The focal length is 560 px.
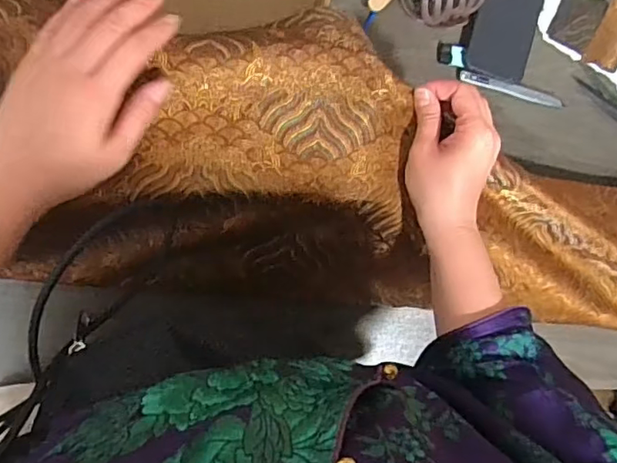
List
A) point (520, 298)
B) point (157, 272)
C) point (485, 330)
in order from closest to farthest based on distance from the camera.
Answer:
point (485, 330) < point (157, 272) < point (520, 298)

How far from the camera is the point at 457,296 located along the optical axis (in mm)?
437

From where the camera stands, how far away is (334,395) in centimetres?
29.4

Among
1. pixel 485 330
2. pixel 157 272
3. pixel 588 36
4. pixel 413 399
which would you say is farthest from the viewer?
pixel 588 36

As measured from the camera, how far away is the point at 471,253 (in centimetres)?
43.5

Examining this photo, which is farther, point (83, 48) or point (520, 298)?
point (520, 298)

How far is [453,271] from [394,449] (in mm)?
201

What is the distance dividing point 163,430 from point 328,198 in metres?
0.25

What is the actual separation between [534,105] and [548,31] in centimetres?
9.4

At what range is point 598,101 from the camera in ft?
2.37

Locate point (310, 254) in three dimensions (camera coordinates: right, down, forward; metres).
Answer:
(0.001, 0.021, 0.513)

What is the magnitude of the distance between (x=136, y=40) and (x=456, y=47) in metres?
0.43

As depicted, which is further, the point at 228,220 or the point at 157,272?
the point at 157,272

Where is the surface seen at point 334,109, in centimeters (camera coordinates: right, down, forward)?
(2.2, -10.1, 45.8)

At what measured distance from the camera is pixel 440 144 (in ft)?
1.49

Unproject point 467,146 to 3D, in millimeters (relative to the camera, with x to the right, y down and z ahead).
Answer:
(125, -67, 437)

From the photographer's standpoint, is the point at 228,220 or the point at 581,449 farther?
the point at 228,220

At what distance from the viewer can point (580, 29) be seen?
70.4cm

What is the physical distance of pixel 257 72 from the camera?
0.44m

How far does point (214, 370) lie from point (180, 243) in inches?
7.41

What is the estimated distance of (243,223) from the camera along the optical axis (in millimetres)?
471

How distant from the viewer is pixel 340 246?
0.51 meters

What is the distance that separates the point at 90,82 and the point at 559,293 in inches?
20.38
